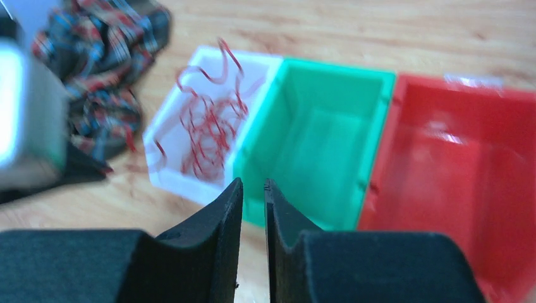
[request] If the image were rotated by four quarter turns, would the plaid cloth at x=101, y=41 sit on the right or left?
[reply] Left
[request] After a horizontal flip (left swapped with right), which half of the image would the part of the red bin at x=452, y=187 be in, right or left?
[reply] Left
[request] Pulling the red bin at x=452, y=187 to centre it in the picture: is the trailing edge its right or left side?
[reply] Right
